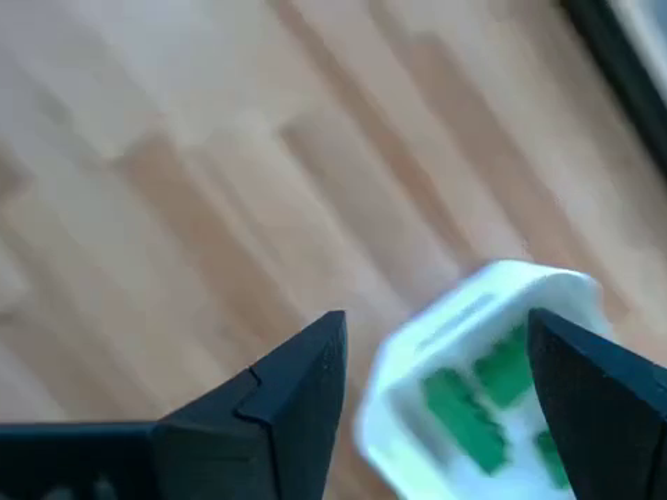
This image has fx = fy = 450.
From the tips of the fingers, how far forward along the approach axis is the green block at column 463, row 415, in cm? 13 cm
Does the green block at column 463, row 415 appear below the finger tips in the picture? Yes
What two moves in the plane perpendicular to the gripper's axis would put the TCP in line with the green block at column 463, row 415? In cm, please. Right by 3 cm; down by 14 cm
